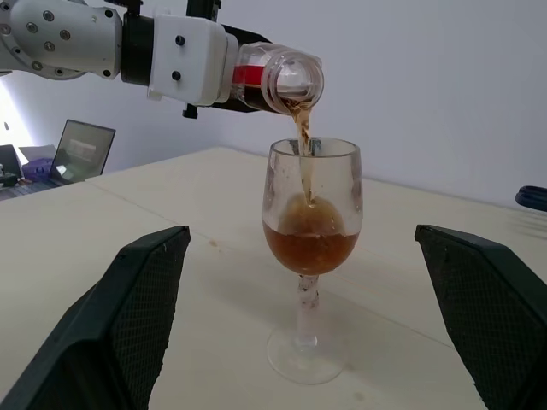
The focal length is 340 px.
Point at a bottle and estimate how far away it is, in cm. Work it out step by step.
Location: (276, 76)
Endpoints: (234, 70), (322, 87)
Apparent size = sqrt((322 - 234)^2 + (87 - 70)^2) = 90 px
True size ≈ 5.8 cm
Depth = focal length * true size / apparent size = 340 * 5.8 / 90 = 21.9 cm
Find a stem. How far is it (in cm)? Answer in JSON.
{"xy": [308, 294], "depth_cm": 26.7}
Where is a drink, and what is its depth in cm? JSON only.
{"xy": [310, 243], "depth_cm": 21.5}
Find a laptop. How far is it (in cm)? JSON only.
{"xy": [86, 143], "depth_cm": 105.8}
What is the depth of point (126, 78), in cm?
23.8
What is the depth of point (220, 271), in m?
0.41
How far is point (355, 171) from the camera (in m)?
0.22
